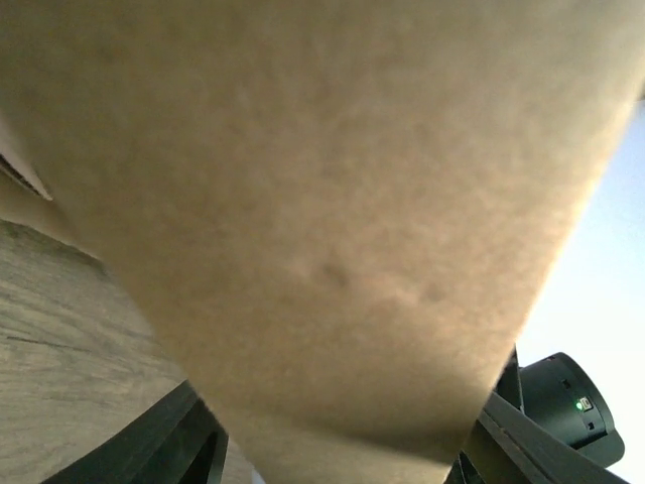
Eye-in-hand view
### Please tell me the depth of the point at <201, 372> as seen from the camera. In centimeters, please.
Close to 6 centimeters.

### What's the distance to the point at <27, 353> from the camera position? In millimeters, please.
Maybe 284 millimeters.

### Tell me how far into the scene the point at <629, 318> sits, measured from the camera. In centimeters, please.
It's about 61 centimeters away.

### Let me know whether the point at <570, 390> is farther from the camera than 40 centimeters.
No

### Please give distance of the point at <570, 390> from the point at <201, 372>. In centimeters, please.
That's roughly 28 centimeters.

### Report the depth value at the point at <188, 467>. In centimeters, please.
Estimated at 7 centimeters.

